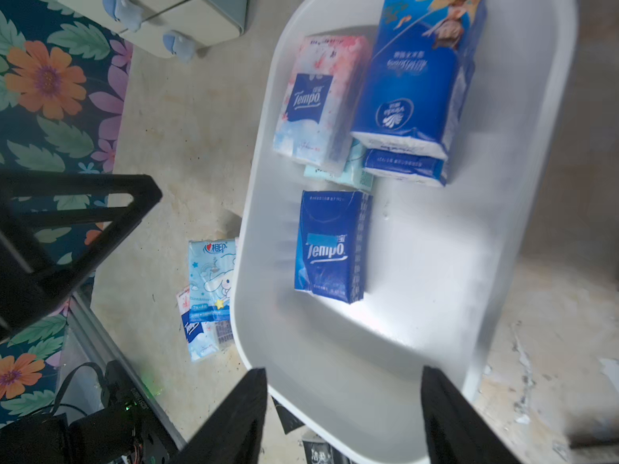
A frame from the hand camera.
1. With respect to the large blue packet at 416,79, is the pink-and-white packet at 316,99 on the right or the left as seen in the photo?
left
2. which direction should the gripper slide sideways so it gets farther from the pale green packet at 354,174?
left
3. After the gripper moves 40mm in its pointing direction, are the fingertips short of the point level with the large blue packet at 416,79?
yes
